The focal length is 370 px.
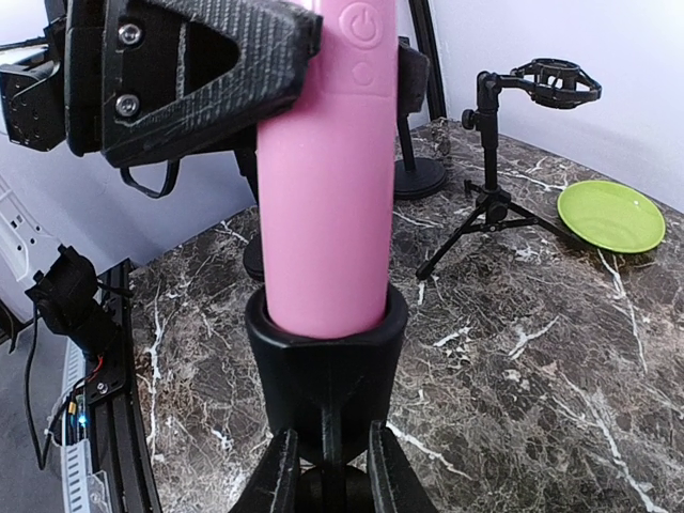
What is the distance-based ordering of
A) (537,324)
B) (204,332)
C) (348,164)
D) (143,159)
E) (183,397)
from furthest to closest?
1. (204,332)
2. (183,397)
3. (537,324)
4. (143,159)
5. (348,164)

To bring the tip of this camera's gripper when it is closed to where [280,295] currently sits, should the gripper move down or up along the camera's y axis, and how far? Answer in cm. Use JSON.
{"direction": "up", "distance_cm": 4.3}

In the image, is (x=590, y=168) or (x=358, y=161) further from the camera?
(x=590, y=168)

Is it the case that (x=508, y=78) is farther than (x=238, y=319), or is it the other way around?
(x=238, y=319)

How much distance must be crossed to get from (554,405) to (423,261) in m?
0.220

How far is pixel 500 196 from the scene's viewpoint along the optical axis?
37.3cm

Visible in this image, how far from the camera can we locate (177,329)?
43.2cm

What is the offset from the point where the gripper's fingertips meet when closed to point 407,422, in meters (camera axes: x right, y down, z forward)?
(0.062, 0.084, 0.183)

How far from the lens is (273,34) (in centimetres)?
5.6

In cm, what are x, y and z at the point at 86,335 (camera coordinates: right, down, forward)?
(-31.0, 9.8, 38.3)

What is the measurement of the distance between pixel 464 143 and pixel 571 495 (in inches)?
22.62

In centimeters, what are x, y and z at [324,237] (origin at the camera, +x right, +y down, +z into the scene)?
(-0.2, -0.4, 7.6)

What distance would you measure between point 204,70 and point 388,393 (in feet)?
0.330

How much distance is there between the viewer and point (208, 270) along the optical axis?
0.513 meters

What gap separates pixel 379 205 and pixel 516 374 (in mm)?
275

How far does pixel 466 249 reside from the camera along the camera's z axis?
1.354ft

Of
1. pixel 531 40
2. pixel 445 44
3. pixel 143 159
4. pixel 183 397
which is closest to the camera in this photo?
pixel 143 159

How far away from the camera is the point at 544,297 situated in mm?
329

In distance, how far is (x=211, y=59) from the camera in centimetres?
8.3

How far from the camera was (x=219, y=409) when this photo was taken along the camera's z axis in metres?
0.328

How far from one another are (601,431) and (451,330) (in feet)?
0.559

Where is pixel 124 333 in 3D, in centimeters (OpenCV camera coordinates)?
(-28.7, 10.6, 44.4)

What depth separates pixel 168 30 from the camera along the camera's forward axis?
8.1 cm

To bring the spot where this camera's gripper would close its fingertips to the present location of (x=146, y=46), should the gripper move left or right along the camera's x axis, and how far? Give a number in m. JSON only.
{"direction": "left", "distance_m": 0.052}

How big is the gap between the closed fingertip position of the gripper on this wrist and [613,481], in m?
0.255

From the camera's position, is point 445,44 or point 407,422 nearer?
point 407,422

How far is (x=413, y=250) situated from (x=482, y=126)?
0.558ft
